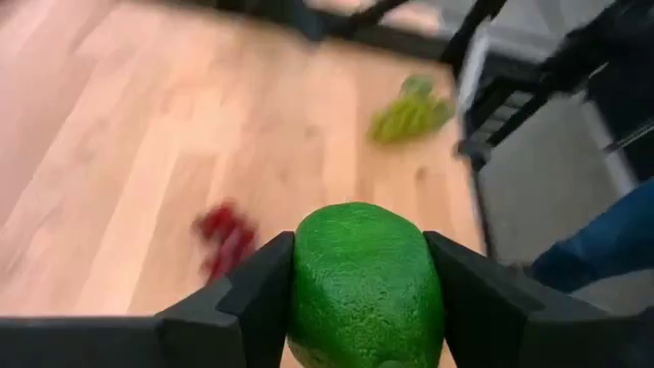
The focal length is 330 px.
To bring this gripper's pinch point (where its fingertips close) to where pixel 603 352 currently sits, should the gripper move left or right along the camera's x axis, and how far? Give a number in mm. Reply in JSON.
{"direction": "right", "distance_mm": 26}

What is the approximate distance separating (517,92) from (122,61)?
2.326 feet

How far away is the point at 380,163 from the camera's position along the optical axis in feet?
1.598

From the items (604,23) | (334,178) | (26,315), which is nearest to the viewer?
(26,315)

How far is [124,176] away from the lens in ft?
1.281

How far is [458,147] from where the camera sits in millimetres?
535

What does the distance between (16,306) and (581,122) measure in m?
2.619

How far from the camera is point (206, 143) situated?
0.437m

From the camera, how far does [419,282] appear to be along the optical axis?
0.279 feet

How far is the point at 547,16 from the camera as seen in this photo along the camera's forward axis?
2627 millimetres

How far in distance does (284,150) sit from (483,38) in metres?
0.396

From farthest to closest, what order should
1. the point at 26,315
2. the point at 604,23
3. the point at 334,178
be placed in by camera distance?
the point at 604,23
the point at 334,178
the point at 26,315

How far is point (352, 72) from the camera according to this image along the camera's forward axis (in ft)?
1.866

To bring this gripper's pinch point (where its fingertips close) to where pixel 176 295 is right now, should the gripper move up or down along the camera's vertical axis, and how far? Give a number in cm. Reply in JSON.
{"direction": "down", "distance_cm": 9.4}

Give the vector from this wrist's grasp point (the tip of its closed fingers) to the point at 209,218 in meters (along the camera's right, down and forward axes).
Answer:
(-0.141, 0.015, 0.252)

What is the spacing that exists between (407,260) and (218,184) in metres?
0.362

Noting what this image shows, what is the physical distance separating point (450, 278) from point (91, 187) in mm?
421

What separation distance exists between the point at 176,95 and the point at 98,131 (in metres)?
0.108

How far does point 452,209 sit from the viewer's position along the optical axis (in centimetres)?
47.6

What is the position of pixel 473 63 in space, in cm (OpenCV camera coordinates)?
(25.0, -21.4, 57.2)

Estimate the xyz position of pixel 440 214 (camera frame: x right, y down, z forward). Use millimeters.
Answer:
(157, 38, 468)

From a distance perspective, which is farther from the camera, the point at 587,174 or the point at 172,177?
the point at 587,174

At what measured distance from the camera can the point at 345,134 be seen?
49.8cm

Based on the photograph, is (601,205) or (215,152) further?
(601,205)

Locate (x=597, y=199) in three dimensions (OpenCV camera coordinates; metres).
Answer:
(1.429, 0.067, 1.749)

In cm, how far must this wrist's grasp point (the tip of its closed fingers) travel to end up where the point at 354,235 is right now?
1.7

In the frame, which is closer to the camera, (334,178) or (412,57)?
(334,178)
